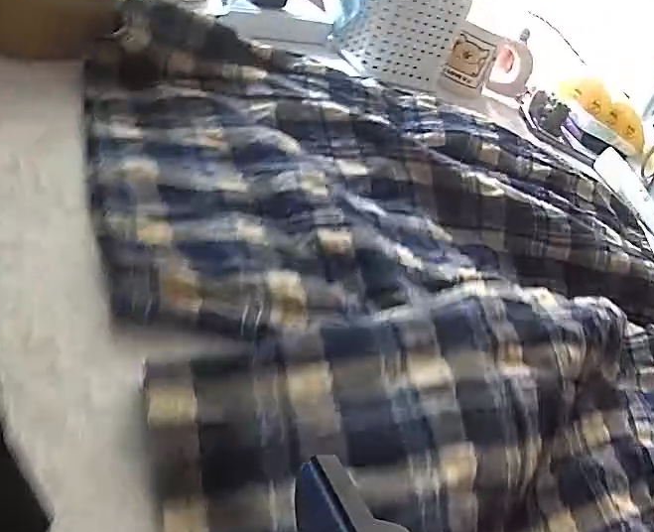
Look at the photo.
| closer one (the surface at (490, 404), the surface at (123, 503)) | surface at (123, 503) |
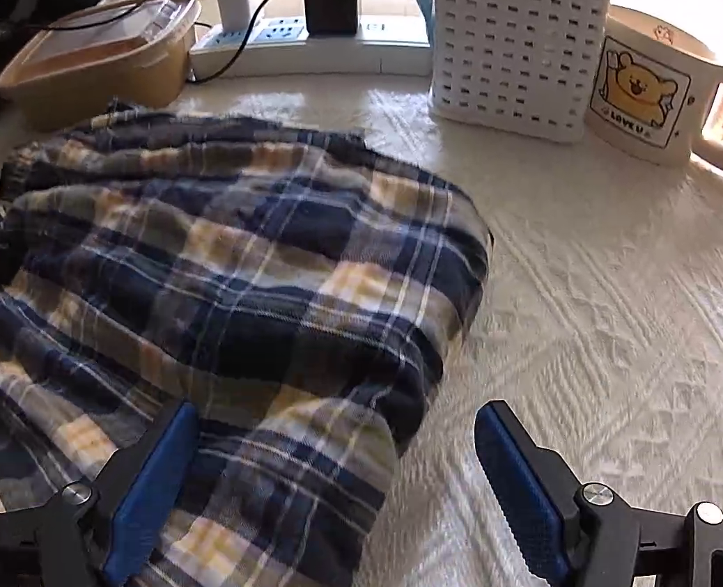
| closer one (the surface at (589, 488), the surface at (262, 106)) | surface at (589, 488) |
